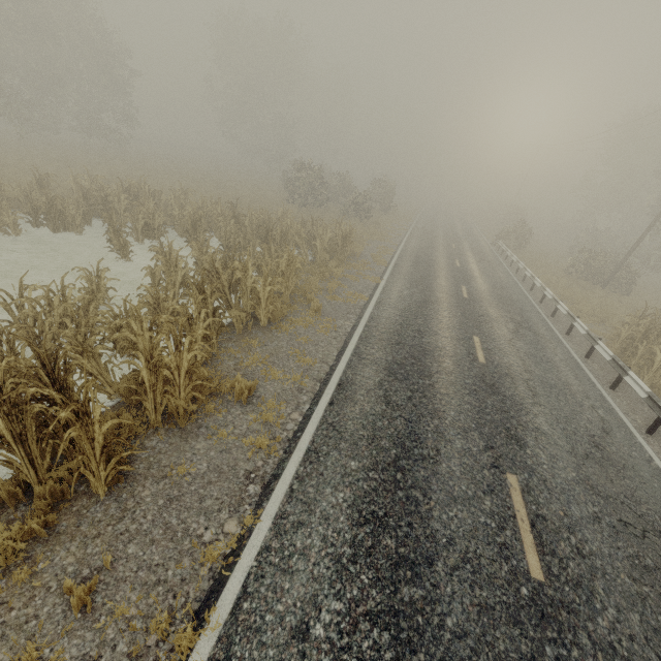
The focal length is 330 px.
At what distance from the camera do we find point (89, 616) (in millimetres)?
3416

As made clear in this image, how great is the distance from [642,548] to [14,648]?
26.6 ft

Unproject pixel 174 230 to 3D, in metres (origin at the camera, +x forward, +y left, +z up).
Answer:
(16.56, 7.84, 4.99)

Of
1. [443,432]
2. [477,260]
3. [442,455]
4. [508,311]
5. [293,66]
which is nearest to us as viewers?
[442,455]

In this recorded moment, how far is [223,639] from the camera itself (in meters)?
3.33

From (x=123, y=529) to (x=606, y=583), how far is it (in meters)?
6.47

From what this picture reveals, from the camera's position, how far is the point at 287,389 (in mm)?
7168

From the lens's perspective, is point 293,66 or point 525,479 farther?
point 293,66

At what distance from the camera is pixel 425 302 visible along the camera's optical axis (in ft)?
42.9

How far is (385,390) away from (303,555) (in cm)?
395

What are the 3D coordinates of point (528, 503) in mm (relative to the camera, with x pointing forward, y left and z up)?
(5414, -3240, -2834)

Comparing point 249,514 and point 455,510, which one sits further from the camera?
point 455,510

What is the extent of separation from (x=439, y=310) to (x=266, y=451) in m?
9.12

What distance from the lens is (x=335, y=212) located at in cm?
2839

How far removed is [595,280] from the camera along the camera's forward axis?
2275 cm

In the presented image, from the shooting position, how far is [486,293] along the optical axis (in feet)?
51.7

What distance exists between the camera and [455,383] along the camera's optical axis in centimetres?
820

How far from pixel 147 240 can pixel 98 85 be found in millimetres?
27241

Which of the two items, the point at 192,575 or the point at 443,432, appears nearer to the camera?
the point at 192,575

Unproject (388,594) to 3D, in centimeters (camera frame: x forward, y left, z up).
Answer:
(390, -69, -312)

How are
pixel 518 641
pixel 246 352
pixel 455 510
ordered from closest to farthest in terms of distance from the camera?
pixel 518 641 < pixel 455 510 < pixel 246 352

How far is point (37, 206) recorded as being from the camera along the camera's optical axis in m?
12.7
